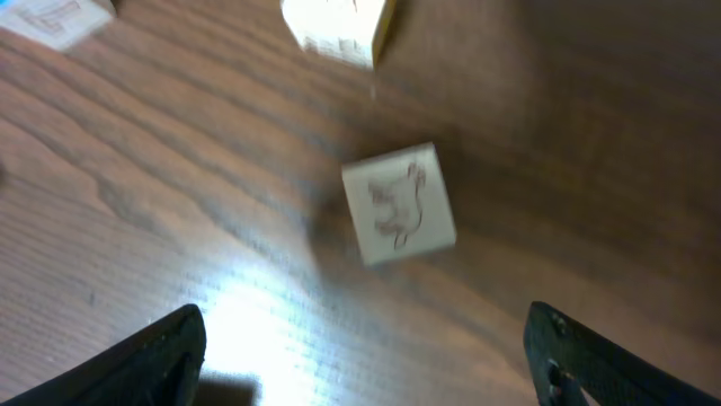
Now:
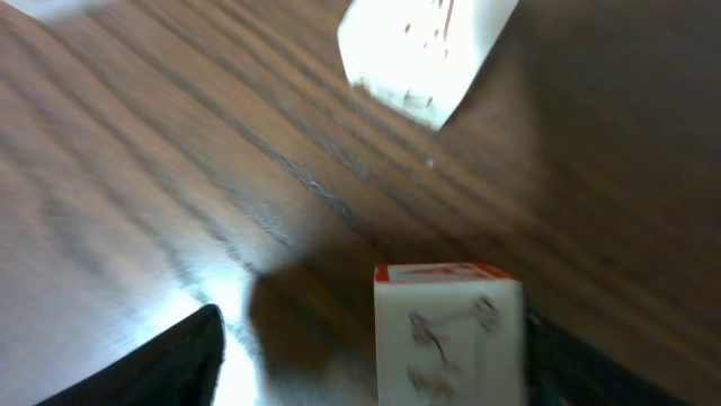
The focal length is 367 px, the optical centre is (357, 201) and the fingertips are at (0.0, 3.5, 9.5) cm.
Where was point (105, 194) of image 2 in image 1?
[142, 170]
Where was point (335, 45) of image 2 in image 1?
[283, 20]
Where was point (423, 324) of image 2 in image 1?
[378, 191]
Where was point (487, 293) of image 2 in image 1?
[414, 160]
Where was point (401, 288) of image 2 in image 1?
[358, 171]
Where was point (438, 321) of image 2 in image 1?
[387, 186]
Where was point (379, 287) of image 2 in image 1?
[344, 174]
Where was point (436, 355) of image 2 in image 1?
[390, 208]
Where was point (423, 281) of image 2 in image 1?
[371, 163]
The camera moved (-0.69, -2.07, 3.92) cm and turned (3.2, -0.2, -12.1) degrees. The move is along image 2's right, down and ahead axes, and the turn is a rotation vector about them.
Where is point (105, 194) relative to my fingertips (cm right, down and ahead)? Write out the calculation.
Match in image 1: (142, 170)
Lens distortion: small
Corrected for the turn = (142, 170) rotated by (-3.2, 0.2, 12.1) degrees = (154, 147)
Shift in x = 154 - 105 = 49 px
Pixels from centre = 154 - 357 = -203 px
Depth = (focal length · move right - pixels from centre · move ahead) / shift = (367 · (-0.69) - (-203) · 3.92) / 49 = (-253.23 - (-795.76)) / 49 = 542.53 / 49 = 11.1 cm
Right of the camera = (x - centre x) · depth / focal length = (105 - 357) · 11.1 / 367 = -7.6 cm
Down from the camera = (y - centre y) · depth / focal length = (194 - 201) · 11.1 / 367 = -0.2 cm
From the fingertips = (right, down, depth) - fingertips = (-7.6, -0.2, 11.1) - (0.0, 3.5, 9.5) = (-7.6, -3.7, 1.6) cm
Is that point where the fingertips would close? no
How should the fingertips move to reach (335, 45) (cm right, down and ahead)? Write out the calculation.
Match in image 1: (283, 20)
Lens distortion: small
Corrected for the turn = (283, 20) rotated by (-3.2, 0.2, 12.1) degrees = (323, 34)
Shift in x = 323 - 335 = -12 px
Pixels from centre = 323 - 357 = -34 px
Depth = (focal length · move right - pixels from centre · move ahead) / shift = (367 · (-0.69) - (-34) · 3.92) / (-12) = (-253.23 - (-133.28)) / (-12) = -119.95 / (-12) = 10.0 cm
Right of the camera = (x - centre x) · depth / focal length = (335 - 357) · 10.0 / 367 = -0.6 cm
Down from the camera = (y - centre y) · depth / focal length = (45 - 201) · 10.0 / 367 = -4.3 cm
From the fingertips = (right, down, depth) - fingertips = (-0.6, -4.3, 10.0) - (0.0, 3.5, 9.5) = (-0.6, -7.8, 0.5) cm
Is that point where the fingertips would close? no
